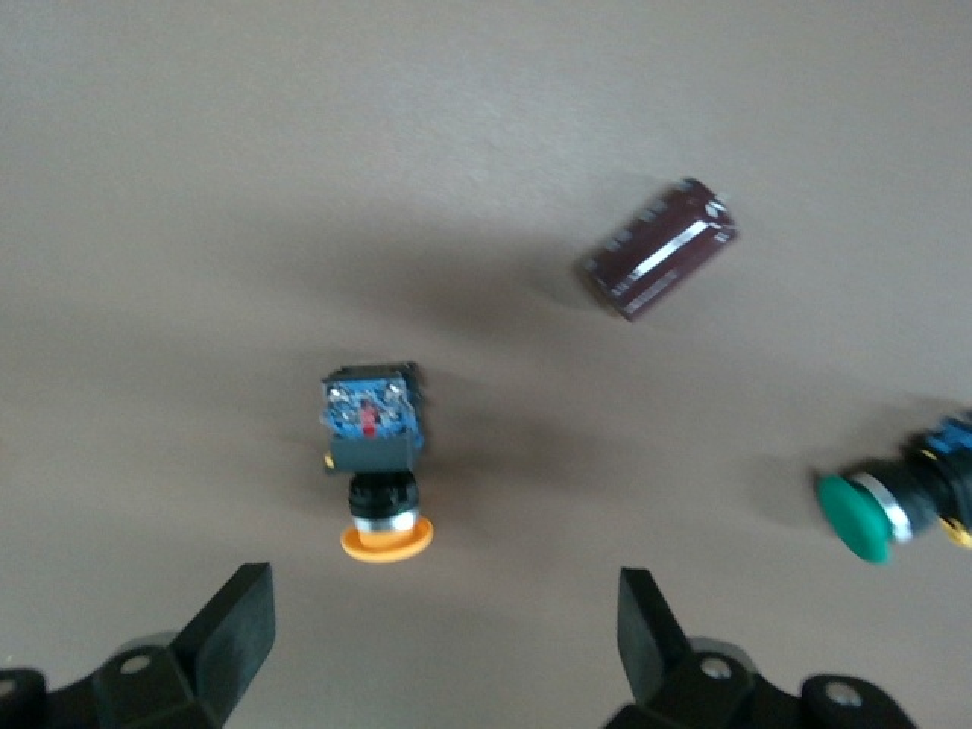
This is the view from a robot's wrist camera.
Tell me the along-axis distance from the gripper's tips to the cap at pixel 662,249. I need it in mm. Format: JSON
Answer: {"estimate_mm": 61}
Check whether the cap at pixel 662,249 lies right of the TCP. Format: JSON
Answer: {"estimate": true}
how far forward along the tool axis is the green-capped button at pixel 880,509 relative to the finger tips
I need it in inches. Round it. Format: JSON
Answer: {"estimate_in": 3}
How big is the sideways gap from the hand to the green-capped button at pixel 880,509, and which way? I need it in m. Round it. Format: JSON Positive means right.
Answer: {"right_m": 0.17}
